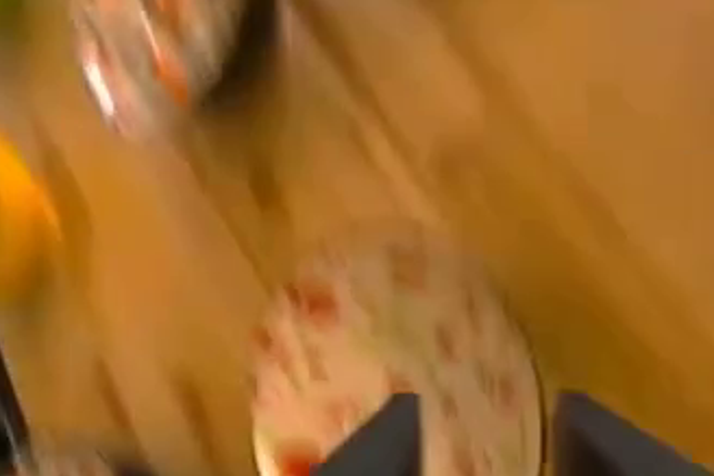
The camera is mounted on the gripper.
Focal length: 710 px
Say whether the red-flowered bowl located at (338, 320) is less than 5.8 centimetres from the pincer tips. no
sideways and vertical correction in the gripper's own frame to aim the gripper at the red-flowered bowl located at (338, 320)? 4.2 centimetres to the left and 3.9 centimetres down
